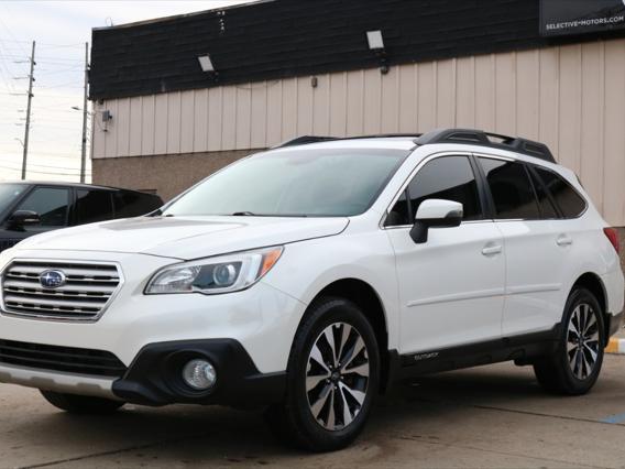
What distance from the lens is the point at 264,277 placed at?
186 inches

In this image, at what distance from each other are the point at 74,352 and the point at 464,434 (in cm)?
233

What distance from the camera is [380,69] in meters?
16.3

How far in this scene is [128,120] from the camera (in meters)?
20.5

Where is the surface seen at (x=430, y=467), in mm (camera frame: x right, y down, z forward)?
(585, 1152, 4814)

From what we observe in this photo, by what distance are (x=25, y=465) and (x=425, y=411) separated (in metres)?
2.73

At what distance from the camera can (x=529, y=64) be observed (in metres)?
14.7

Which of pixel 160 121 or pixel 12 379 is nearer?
pixel 12 379

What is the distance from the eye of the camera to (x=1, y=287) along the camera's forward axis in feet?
17.1

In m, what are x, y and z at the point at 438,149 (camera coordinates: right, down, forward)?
(0.81, -0.55, 6.25)

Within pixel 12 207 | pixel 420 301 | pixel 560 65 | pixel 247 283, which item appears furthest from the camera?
pixel 560 65

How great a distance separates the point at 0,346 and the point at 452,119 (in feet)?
37.3

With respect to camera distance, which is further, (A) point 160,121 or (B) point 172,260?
(A) point 160,121

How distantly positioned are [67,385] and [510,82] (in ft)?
37.6

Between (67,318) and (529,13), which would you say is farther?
(529,13)

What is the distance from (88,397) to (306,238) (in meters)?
1.87

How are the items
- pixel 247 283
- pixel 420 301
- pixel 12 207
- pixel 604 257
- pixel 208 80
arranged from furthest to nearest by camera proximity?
pixel 208 80, pixel 12 207, pixel 604 257, pixel 420 301, pixel 247 283

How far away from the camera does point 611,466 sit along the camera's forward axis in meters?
4.99

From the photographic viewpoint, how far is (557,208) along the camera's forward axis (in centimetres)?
730

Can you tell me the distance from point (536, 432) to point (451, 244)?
1.22 m

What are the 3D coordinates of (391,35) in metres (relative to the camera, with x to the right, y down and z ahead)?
(1.31, -3.31, 16.19)

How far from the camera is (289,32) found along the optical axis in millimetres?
17605

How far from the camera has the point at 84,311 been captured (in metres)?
4.74
